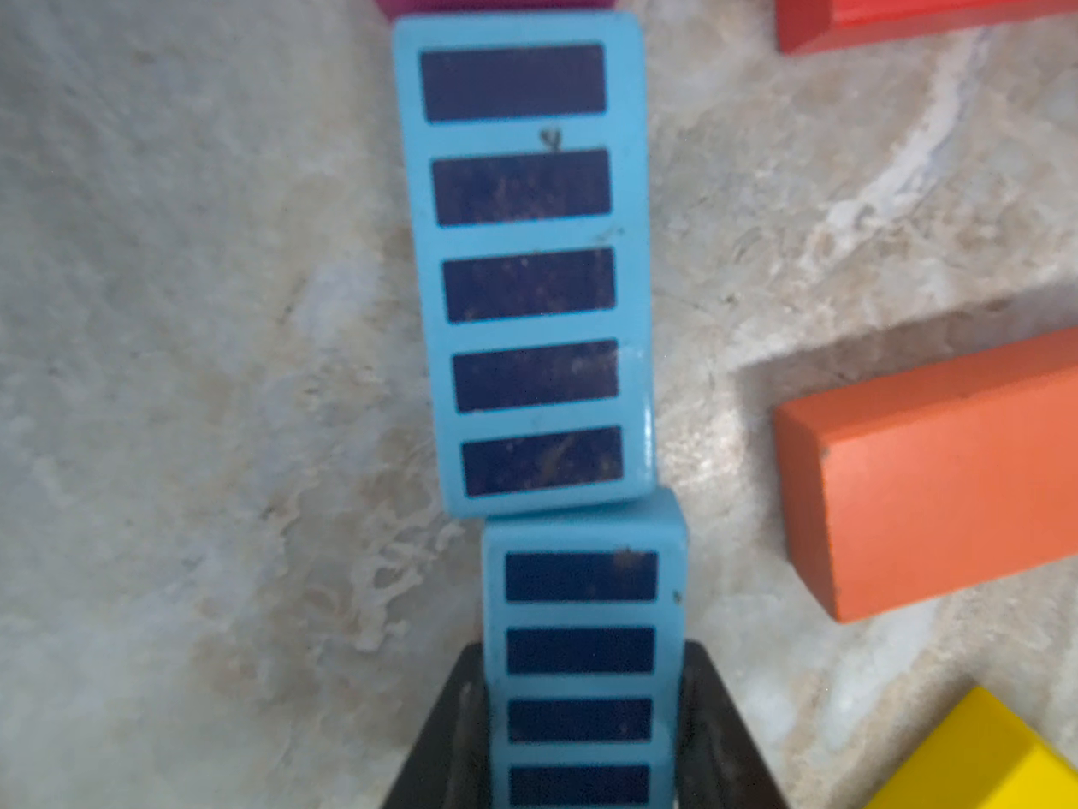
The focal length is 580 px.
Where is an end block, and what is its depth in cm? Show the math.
Position in the image: (582, 690)
Edge pixels: (484, 666), (683, 666)
Span in the image = 683 - 484 = 199 px
Actual span ~ 2.8 cm
Depth = focal length * actual span / span in the image = 580 * 2.8 / 199 = 8.2 cm
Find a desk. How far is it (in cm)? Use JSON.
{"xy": [42, 261], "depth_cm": 7.8}
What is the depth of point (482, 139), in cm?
6.8
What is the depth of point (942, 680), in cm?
11.1
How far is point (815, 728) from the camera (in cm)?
10.9
